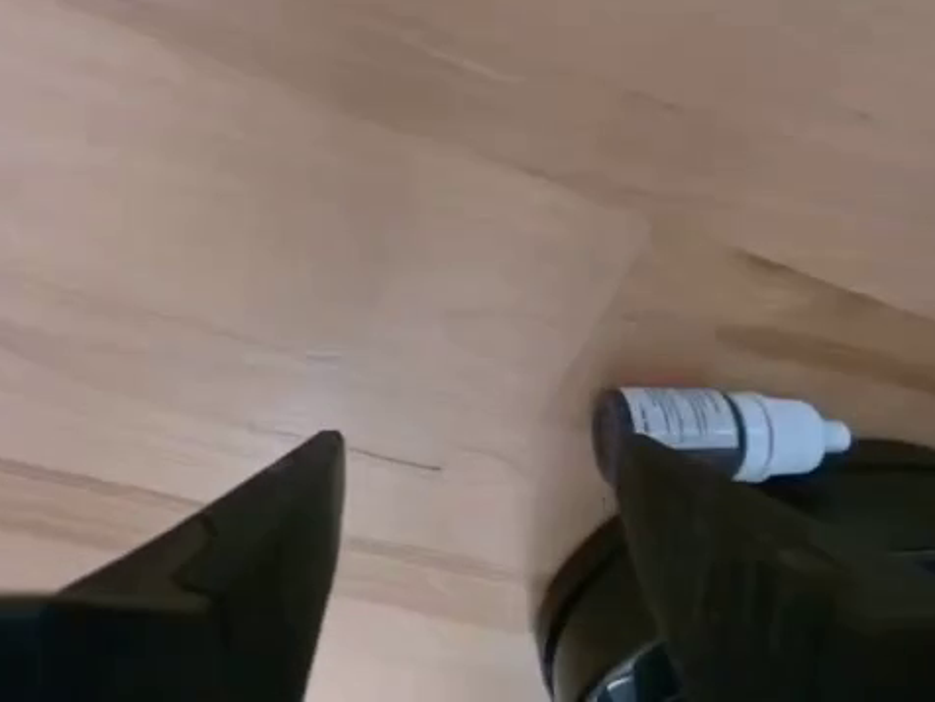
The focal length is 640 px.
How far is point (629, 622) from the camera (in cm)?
13.6
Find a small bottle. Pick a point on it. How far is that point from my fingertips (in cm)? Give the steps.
Where the fingertips would meet: pixel (491, 451), depth ≈ 10.9 cm
Small bottle: pixel (757, 435), depth ≈ 11.6 cm
Forward = object depth - fingertip depth = 11.6 - 10.9 = 0.7 cm
Right of the fingertips ≈ 5.0 cm
Down from the fingertips ≈ -0.2 cm
Total distance = √(forward² + right² + down²) = √(0.7² + 5.0² + (-0.2)²) = 5.1 cm
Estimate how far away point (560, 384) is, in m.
0.125
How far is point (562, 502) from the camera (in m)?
0.144
